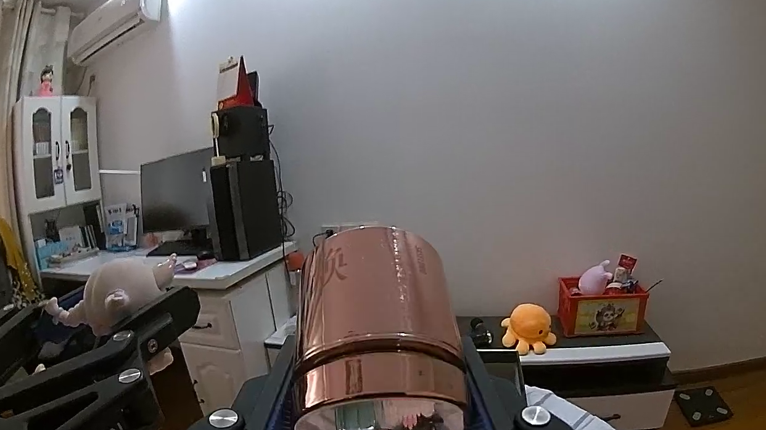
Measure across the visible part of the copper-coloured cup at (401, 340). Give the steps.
True size ~ 4.0 cm
Edges: (297, 340), (460, 340)
Apparent size = 460 - 297 = 163 px
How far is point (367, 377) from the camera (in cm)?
7.8
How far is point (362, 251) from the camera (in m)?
0.100
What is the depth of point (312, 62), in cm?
144.0
